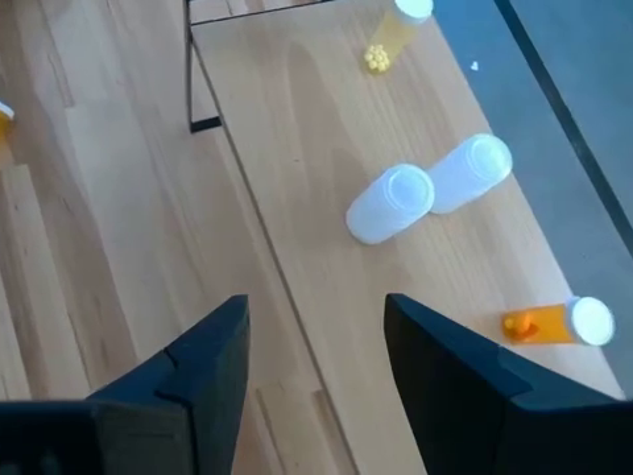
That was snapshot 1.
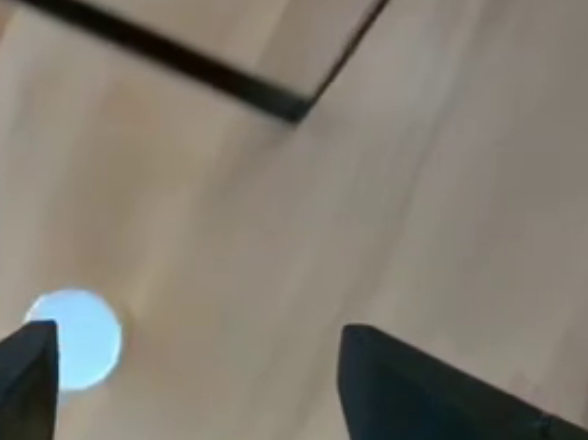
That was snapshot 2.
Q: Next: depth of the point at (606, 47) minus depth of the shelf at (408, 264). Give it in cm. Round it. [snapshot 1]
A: 166 cm.
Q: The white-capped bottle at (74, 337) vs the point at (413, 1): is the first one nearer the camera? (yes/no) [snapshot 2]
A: Yes.
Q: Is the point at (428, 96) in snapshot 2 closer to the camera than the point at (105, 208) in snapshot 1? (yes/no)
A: Yes.
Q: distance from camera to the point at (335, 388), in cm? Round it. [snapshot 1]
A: 26 cm.
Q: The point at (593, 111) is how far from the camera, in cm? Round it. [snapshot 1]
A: 183 cm.
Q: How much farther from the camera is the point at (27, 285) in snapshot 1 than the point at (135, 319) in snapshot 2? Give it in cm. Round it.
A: 11 cm.
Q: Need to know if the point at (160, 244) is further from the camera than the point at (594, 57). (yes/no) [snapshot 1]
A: No.
